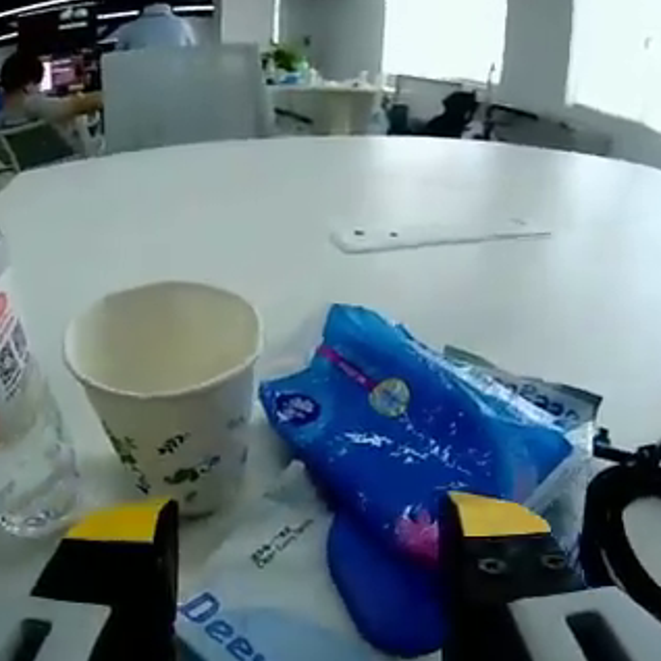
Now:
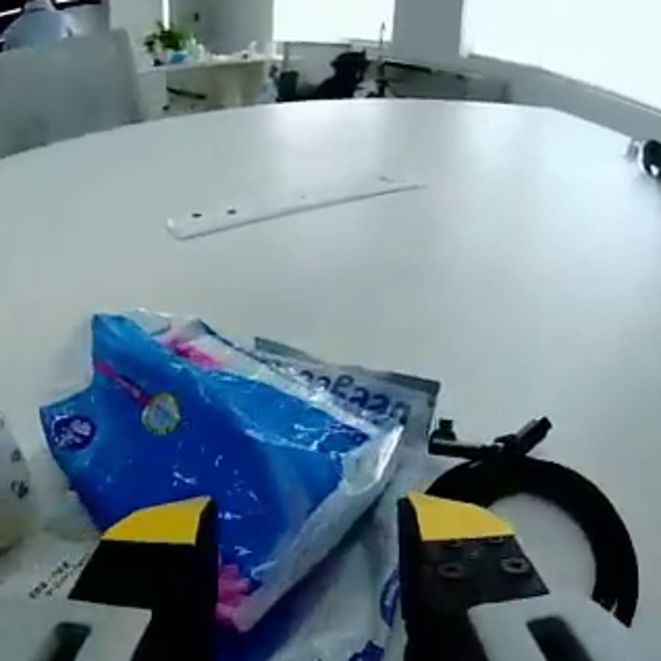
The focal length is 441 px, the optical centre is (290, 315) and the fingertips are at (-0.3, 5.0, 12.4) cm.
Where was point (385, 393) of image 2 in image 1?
[560, 402]
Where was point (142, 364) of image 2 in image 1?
[376, 352]
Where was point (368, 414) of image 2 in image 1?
[550, 417]
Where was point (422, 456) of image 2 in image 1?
[588, 456]
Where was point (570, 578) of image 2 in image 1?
out of view
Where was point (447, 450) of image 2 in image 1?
[606, 453]
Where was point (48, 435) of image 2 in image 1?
[269, 408]
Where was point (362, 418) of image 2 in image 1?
[548, 419]
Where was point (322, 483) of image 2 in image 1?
[548, 465]
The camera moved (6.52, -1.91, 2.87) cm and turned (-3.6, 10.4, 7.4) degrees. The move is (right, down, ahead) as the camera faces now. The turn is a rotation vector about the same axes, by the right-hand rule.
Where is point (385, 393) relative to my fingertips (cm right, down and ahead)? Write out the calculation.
Match in image 1: (560, 402)
Lens distortion: too large to triangulate
Depth ≈ 19.2 cm
Right of the camera = (x - centre x) · depth / focal length = (385 - 290) · 19.2 / 441 = 4.1 cm
Down from the camera = (y - centre y) · depth / focal length = (393 - 315) · 19.2 / 441 = 3.4 cm
Offset = (right, down, depth) - fingertips = (4.1, 3.4, 19.2) - (-0.3, 5.0, 12.4) = (4.4, -1.6, 6.8) cm
Between the fingers? no
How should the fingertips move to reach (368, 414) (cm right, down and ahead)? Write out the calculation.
Match in image 1: (550, 417)
Lens distortion: too large to triangulate
Depth ≈ 18.2 cm
Right of the camera = (x - centre x) · depth / focal length = (368 - 290) · 18.2 / 441 = 3.2 cm
Down from the camera = (y - centre y) · depth / focal length = (414 - 315) · 18.2 / 441 = 4.1 cm
Offset = (right, down, depth) - fingertips = (3.2, 4.1, 18.2) - (-0.3, 5.0, 12.4) = (3.5, -0.9, 5.8) cm
Between the fingers? no
